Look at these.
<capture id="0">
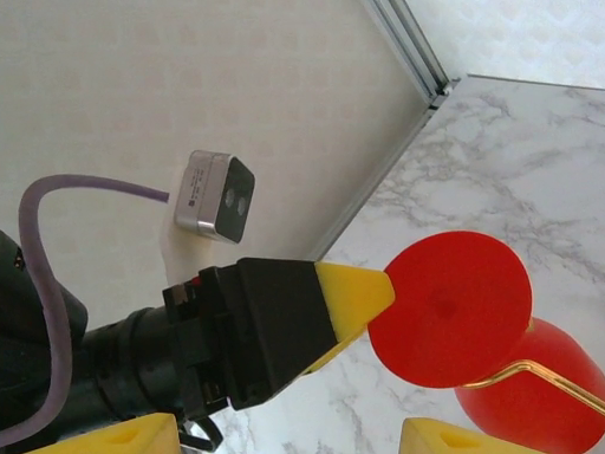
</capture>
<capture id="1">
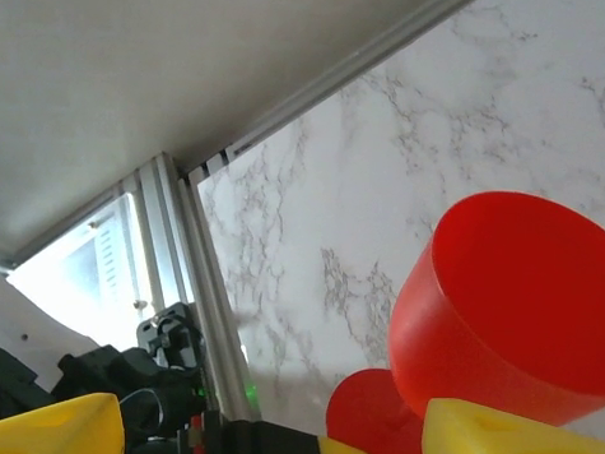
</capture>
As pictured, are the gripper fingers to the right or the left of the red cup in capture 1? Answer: left
